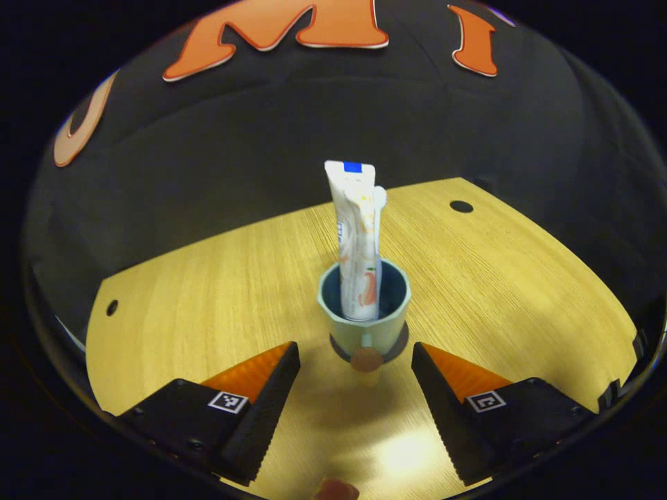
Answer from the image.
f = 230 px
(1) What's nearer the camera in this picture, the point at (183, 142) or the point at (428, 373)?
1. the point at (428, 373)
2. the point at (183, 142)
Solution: 1
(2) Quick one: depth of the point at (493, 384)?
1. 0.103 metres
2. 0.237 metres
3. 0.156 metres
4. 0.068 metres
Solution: 4
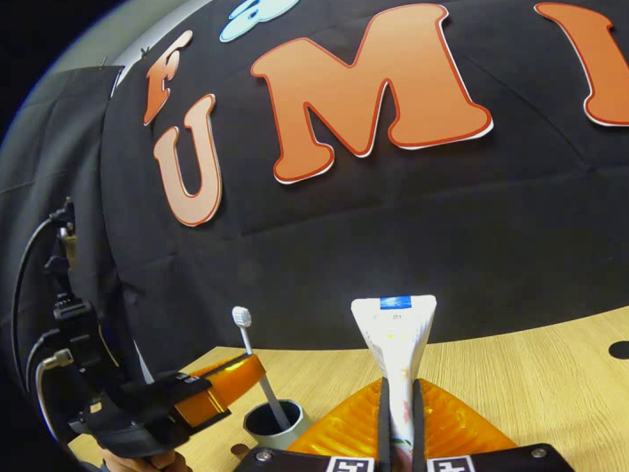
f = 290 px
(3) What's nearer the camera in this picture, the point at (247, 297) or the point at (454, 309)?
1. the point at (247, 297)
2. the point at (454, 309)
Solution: 2
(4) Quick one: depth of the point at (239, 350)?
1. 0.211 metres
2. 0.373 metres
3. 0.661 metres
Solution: 3
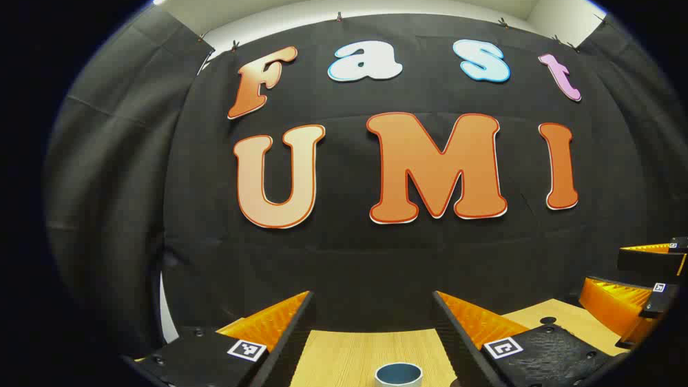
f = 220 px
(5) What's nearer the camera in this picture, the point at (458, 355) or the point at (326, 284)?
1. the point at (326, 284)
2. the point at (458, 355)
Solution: 2
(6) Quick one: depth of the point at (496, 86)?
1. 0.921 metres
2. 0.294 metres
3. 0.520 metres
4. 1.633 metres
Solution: 3
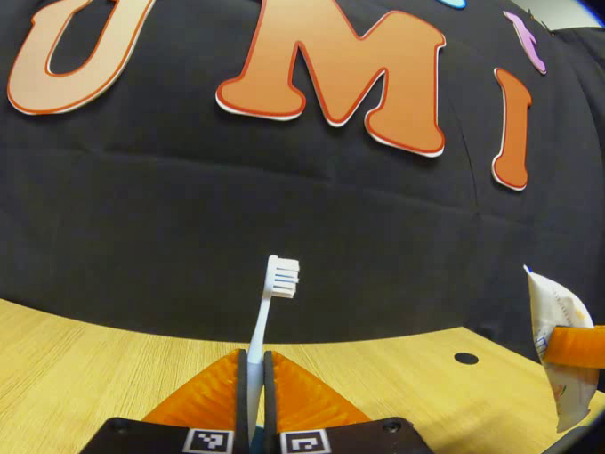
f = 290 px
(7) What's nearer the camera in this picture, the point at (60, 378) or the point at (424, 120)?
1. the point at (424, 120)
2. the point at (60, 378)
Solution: 2
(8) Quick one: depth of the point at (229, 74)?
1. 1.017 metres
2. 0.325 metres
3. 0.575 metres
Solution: 2
